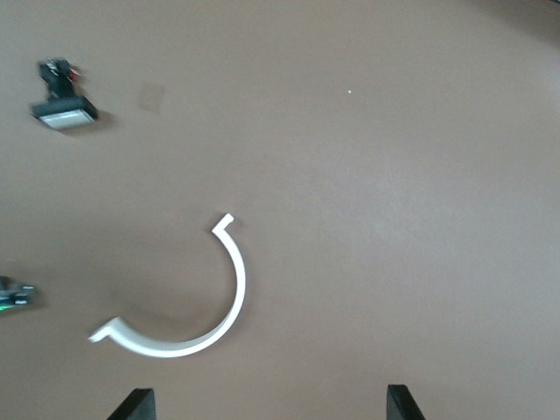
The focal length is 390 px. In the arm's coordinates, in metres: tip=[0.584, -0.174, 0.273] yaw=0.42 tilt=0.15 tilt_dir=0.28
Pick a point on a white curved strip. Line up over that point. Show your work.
White curved strip: at (240, 286)
Where the gripper would land: (251, 276)
Error right in the image ≈ -0.014 m
Error up in the image ≈ -0.008 m
Image right, in the arm's axes = (cos(yaw), sin(yaw)) = (cos(0.42), sin(0.42)) = (0.913, 0.408)
Image up, in the arm's axes = (-sin(yaw), cos(yaw)) = (-0.408, 0.913)
Move = error right × image right + error up × image up = -0.014 × (0.913, 0.408) + (-0.008) × (-0.408, 0.913) = (-0.010, -0.013) m
Goal = tip + move = (0.584, -0.174) + (-0.010, -0.013) = (0.574, -0.187) m
Distance to move = √((-0.010)² + (-0.013)²) = 0.016 m
Lined up already (within 0.02 m)? 0.016 < 0.02, so yes
